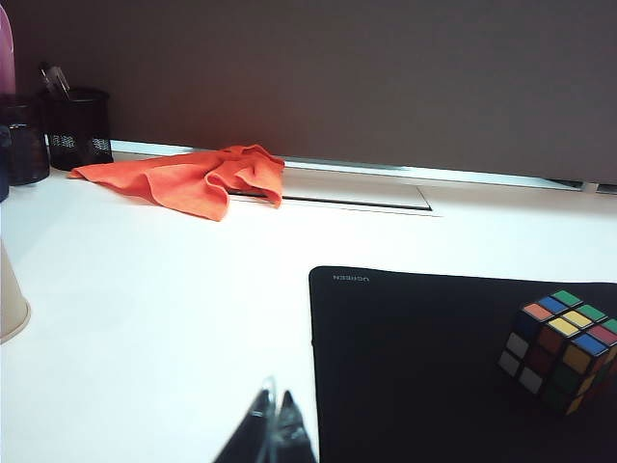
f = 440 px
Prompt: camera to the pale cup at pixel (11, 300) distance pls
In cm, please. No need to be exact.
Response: The camera is 31 cm from the pale cup at pixel (11, 300).

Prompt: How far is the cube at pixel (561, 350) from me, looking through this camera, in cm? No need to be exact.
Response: The depth is 30 cm.

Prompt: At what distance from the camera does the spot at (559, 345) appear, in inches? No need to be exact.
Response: The camera is 12 in from the spot at (559, 345).

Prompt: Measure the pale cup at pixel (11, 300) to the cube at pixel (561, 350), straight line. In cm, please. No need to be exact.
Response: Looks like 38 cm.

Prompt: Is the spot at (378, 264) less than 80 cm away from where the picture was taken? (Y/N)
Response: Y

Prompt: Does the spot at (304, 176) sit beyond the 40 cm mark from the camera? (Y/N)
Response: Y

